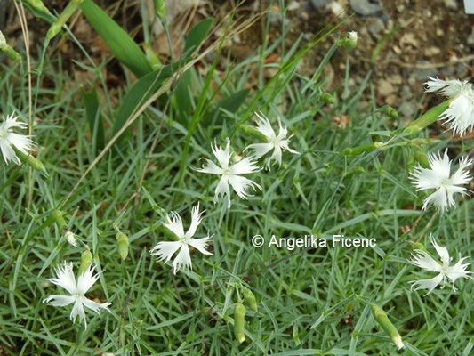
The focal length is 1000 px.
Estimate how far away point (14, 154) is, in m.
0.400
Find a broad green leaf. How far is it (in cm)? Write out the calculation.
Pixel: (142, 93)
Endpoints: (113, 132), (176, 62)
Span in pixels = √((176 − 113)² + (132 − 62)²) = 94 px
Actual span ≈ 4.5 cm
Depth = focal length × actual span ÷ span in pixels = 1000 × 4.5 ÷ 94 = 47.9 cm
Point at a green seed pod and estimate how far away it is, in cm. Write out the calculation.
Pixel: (387, 325)
Endpoints: (370, 303), (403, 347)
Span in pixels = √((403 − 370)² + (347 − 303)²) = 55 px
Actual span ≈ 2.1 cm
Depth = focal length × actual span ÷ span in pixels = 1000 × 2.1 ÷ 55 = 38.2 cm
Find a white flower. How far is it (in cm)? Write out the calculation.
Pixel: (181, 241)
Endpoints: (173, 271), (198, 204)
Span in pixels = √((198 − 173)² + (271 − 204)²) = 72 px
Actual span ≈ 2.9 cm
Depth = focal length × actual span ÷ span in pixels = 1000 × 2.9 ÷ 72 = 40.3 cm
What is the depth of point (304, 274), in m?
0.478
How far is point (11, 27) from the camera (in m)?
0.572
